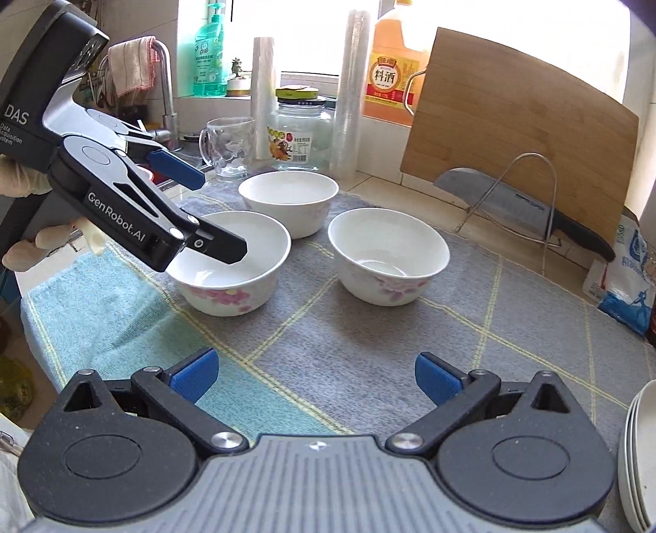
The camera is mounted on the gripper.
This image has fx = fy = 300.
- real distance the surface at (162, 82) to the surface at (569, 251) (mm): 867
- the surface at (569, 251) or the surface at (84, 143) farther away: surface at (569, 251)
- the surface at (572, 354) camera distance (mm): 236
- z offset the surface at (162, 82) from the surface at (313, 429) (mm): 316
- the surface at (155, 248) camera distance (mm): 119
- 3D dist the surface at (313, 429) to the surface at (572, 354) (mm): 283
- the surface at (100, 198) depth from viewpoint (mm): 103
